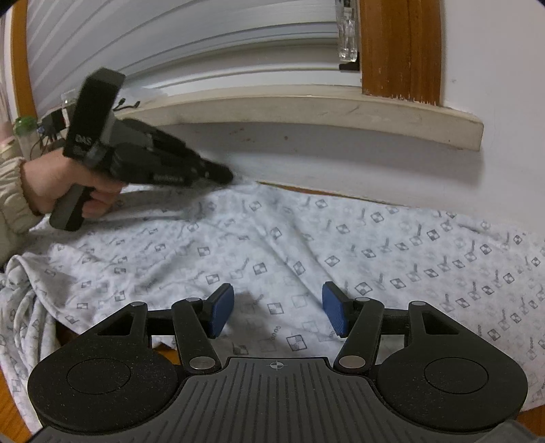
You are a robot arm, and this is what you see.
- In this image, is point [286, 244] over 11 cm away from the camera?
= yes
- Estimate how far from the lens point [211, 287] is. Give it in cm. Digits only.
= 16.8
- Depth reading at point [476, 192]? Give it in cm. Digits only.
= 19.7
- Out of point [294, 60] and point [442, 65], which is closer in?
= point [442, 65]
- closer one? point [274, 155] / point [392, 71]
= point [392, 71]
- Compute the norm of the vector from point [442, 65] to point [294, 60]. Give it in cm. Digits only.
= 20.3
